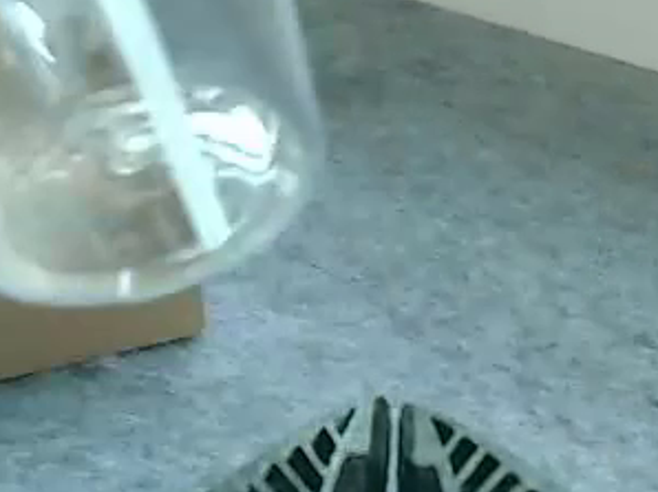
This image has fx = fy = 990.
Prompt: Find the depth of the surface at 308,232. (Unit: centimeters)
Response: 35.6 centimeters

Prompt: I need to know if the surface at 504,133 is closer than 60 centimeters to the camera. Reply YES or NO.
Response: YES

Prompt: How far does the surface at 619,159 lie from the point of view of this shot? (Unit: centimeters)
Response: 39.7 centimeters

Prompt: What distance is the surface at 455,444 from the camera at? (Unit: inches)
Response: 4.4 inches

